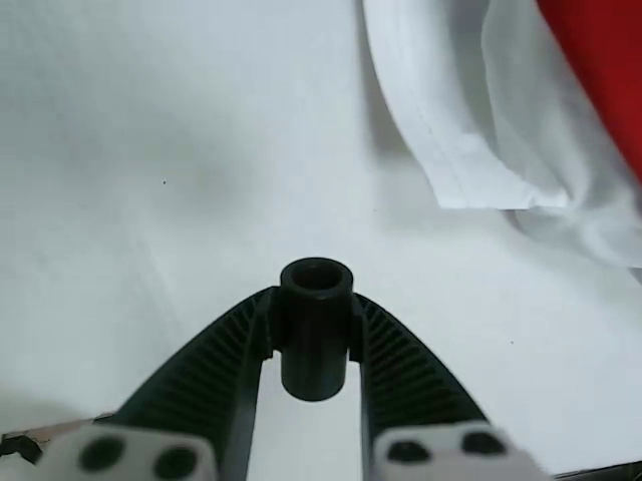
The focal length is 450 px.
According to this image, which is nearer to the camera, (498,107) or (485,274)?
(498,107)

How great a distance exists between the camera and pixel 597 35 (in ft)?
0.412

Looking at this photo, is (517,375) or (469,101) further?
(517,375)

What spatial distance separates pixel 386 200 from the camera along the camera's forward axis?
0.627ft

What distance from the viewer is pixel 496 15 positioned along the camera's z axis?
0.480ft

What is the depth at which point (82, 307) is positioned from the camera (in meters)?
0.206

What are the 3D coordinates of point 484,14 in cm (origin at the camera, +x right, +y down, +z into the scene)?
(5.6, -8.3, 16.6)

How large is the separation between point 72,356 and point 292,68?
0.167m

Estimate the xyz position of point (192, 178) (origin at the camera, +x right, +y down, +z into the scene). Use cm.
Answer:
(-5.7, -2.6, 18.7)

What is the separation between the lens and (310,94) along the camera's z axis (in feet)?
0.577

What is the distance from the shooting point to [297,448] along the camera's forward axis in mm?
236

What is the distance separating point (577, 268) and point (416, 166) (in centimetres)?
8.8

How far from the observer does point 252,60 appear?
17.1cm

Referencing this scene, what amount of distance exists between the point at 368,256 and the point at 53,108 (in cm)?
13.9

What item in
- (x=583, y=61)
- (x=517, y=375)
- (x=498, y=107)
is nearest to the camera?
(x=583, y=61)

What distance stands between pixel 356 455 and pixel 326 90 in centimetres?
18.3

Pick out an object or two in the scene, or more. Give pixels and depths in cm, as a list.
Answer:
- sleeve (317, 342): 13.2 cm
- white cloth (450, 130): 17.5 cm
- red cloth (602, 69): 12.9 cm

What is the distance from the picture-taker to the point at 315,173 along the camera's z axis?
187 millimetres
